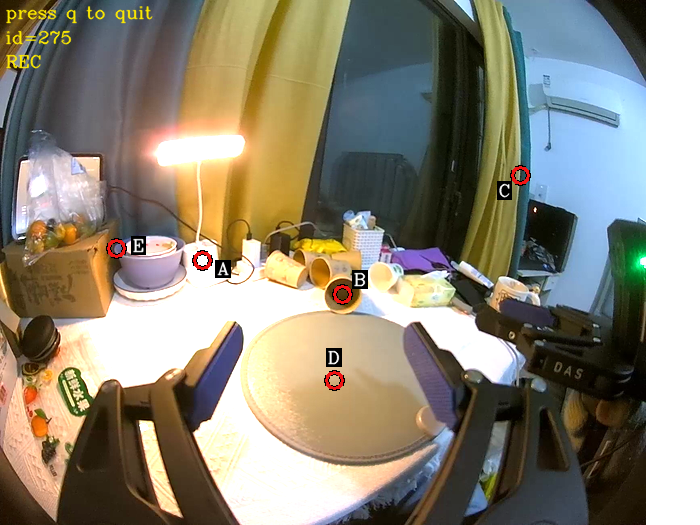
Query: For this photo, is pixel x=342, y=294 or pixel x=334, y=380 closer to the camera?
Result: pixel x=334, y=380
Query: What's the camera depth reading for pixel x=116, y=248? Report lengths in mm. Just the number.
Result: 371
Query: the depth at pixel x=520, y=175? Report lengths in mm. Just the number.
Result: 913
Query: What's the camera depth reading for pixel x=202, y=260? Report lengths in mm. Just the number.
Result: 518
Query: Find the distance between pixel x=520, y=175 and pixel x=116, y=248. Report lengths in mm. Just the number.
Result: 1599
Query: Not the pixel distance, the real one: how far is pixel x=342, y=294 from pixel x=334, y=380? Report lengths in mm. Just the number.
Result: 205
